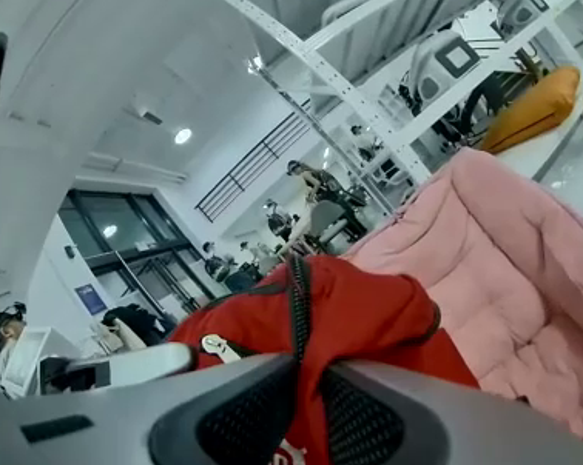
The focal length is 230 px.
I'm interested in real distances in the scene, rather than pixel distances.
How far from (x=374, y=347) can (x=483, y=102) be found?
6.501ft

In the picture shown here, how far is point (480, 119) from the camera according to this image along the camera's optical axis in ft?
4.269

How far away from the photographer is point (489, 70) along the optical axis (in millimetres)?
550

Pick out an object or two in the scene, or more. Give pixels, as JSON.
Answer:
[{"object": "backpack", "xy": [329, 308]}, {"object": "seat", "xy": [576, 302]}]

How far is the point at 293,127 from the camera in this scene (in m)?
6.275

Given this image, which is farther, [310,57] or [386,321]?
[310,57]

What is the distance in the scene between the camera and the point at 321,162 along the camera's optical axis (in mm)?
6331

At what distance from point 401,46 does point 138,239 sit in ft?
18.135

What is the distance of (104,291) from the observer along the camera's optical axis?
9.249ft

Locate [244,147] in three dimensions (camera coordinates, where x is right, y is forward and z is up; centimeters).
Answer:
(-133.1, 632.9, 241.1)

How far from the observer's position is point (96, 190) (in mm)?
4321

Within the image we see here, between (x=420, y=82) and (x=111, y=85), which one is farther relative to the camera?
(x=111, y=85)

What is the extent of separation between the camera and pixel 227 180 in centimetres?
642.6

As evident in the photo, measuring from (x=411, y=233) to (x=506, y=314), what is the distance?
34.1 centimetres

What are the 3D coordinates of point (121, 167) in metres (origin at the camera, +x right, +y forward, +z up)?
(-3.978, 4.725, 1.553)

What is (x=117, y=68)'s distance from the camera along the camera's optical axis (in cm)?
123.9

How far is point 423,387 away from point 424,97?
46.94 inches

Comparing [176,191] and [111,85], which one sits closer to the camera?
[111,85]
